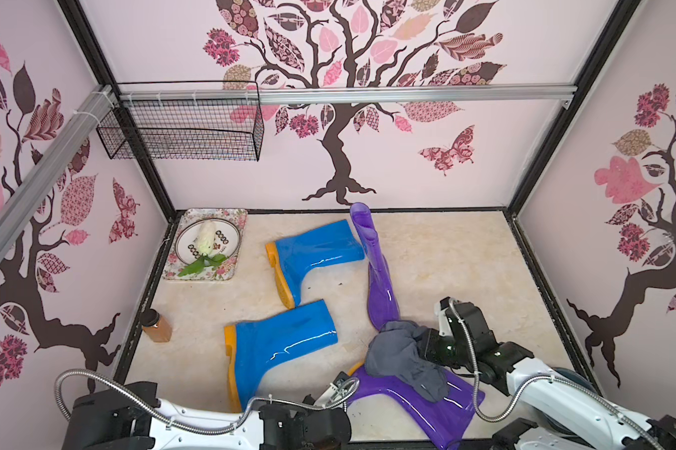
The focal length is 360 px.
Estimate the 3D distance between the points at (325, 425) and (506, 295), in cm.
68.3
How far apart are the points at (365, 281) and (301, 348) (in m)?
0.284
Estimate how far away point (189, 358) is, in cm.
90.9
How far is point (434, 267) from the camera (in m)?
1.091
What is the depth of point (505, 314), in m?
0.983
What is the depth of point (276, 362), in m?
0.877
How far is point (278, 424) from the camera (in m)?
0.586
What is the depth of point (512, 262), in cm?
110.0
